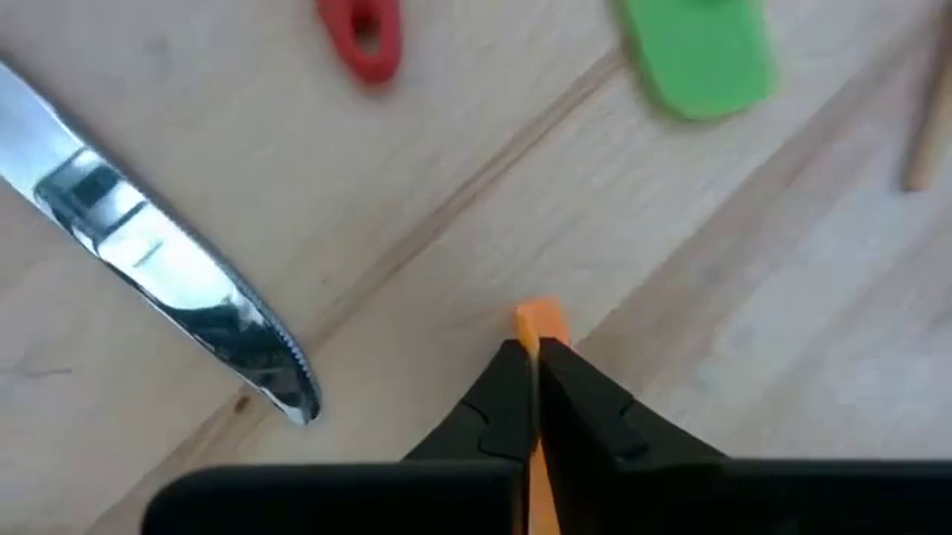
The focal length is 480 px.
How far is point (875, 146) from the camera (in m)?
0.12
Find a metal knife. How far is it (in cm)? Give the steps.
Location: (165, 303)
Endpoints: (123, 279), (176, 217)
Apparent size = sqrt((176 - 123)^2 + (279 - 217)^2) = 82 px
Actual size ≈ 1.6 cm
Depth = focal length * actual size / apparent size = 480 * 1.6 / 82 = 9.4 cm
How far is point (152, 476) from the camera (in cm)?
10.0
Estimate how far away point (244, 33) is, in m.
0.10
